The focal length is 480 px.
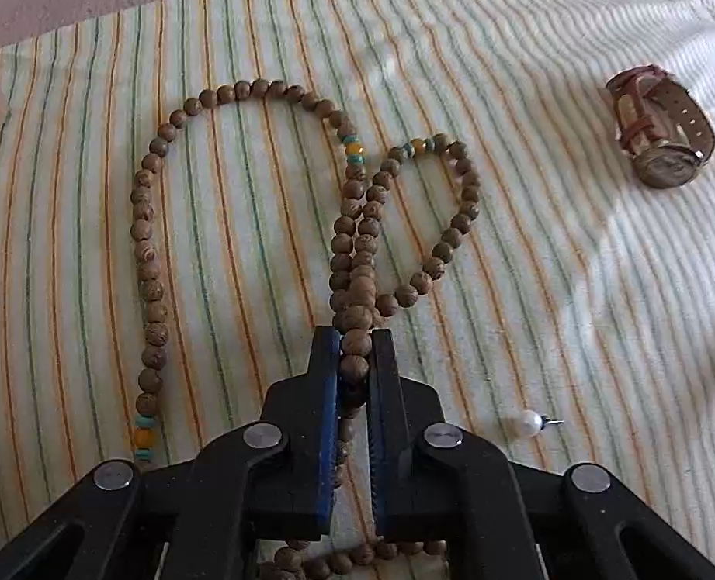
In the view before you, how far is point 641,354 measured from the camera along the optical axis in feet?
0.499

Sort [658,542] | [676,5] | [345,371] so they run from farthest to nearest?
[676,5], [345,371], [658,542]

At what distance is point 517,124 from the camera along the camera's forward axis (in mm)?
175

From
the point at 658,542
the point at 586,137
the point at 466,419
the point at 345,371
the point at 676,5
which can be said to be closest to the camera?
the point at 658,542

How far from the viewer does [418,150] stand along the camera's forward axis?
160mm

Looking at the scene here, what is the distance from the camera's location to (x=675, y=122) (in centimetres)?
19.7

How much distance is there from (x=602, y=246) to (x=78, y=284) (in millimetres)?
179

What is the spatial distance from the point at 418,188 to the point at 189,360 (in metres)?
0.092

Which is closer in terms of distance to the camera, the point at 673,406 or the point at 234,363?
the point at 234,363

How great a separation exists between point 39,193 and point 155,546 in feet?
0.401

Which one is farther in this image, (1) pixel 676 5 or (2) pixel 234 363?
(1) pixel 676 5

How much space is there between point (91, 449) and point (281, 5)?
182 mm

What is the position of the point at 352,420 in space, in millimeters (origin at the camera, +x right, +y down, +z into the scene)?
(-1, 36, 127)

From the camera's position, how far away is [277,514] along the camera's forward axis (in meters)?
0.067

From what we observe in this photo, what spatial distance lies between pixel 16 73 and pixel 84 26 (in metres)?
0.036

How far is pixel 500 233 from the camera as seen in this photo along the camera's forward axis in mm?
156

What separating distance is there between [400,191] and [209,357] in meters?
0.080

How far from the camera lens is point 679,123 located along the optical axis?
19.6 cm

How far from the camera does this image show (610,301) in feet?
0.512

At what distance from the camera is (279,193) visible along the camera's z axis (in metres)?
0.147

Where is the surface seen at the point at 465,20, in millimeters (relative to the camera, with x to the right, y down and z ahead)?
(51, -122, 191)

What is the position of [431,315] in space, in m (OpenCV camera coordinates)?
(0.022, 0.008, 0.143)

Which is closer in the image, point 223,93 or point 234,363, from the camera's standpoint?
point 234,363
